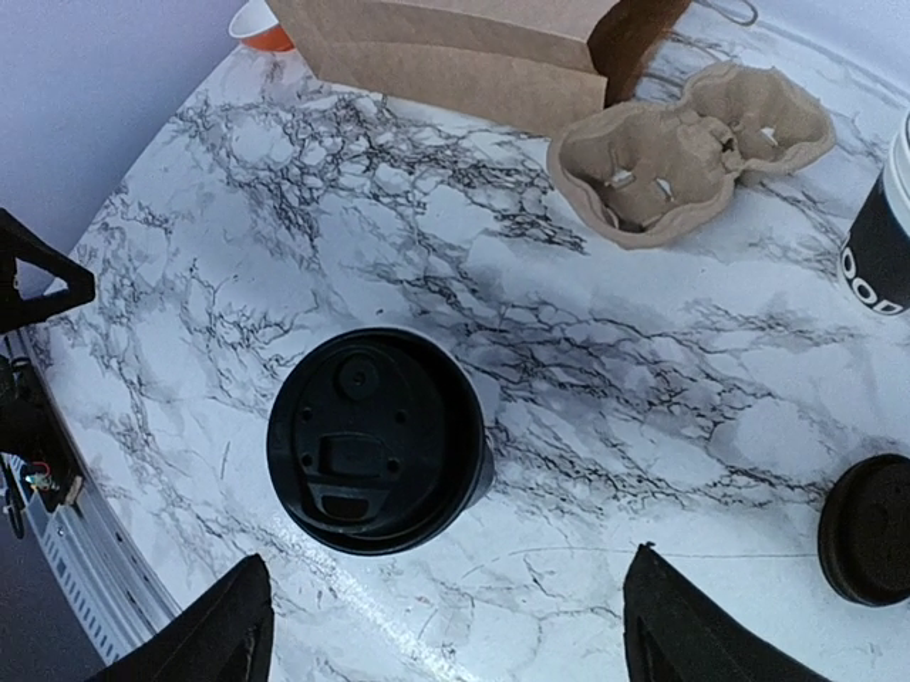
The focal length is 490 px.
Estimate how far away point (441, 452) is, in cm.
16.2
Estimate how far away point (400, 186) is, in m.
0.370
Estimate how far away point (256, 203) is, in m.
0.411
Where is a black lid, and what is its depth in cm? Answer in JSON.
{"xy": [377, 419], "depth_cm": 17.1}
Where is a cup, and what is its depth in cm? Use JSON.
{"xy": [863, 249], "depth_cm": 21.0}
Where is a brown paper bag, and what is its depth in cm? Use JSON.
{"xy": [529, 64], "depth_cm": 30.1}
